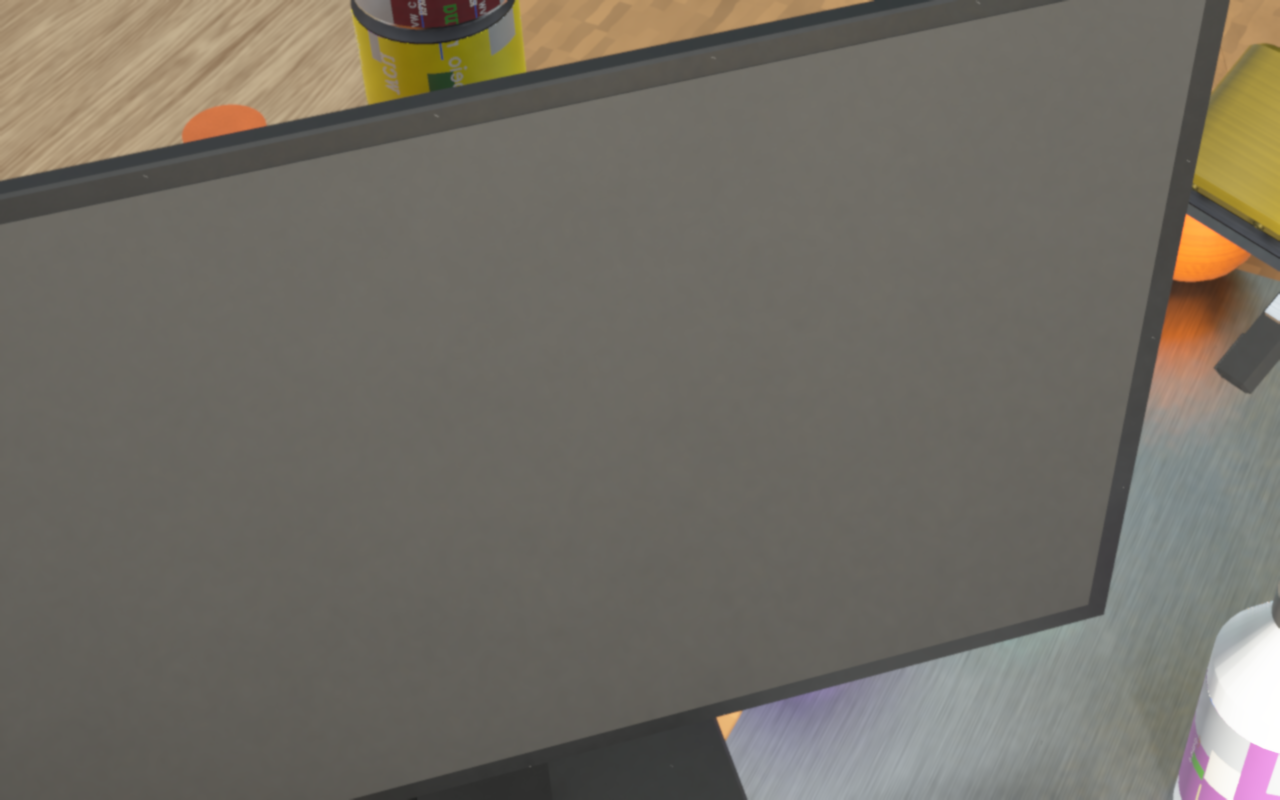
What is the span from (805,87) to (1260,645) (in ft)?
1.034

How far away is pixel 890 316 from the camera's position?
26.63 inches

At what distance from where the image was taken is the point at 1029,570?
0.804 meters

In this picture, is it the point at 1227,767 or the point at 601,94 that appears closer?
the point at 601,94

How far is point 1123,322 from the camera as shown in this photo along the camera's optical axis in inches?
28.07

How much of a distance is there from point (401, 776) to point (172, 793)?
88 millimetres

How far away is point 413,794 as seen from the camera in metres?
0.793

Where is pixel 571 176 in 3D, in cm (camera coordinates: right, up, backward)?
(-2.0, 6.6, -59.4)

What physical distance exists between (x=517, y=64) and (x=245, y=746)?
0.286 m

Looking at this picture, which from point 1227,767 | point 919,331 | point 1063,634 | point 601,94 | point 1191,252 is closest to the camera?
point 601,94

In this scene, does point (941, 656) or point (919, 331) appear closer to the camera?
point (919, 331)

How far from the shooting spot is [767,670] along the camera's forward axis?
80.2 centimetres

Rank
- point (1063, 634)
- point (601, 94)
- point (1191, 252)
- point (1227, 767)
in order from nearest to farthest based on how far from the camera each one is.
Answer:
point (601, 94), point (1227, 767), point (1063, 634), point (1191, 252)

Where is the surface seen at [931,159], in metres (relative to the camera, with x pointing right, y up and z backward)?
(0.092, 0.076, -0.631)

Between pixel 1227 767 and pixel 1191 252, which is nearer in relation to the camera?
pixel 1227 767

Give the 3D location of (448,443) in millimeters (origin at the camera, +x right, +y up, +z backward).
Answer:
(-63, -14, -659)

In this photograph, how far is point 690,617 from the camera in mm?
763

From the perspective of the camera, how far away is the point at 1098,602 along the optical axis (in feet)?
2.742

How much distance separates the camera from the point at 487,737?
780 millimetres

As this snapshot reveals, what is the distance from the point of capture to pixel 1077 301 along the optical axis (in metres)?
0.698

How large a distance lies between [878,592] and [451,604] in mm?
175

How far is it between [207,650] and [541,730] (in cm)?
15.0

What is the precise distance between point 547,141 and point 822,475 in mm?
199
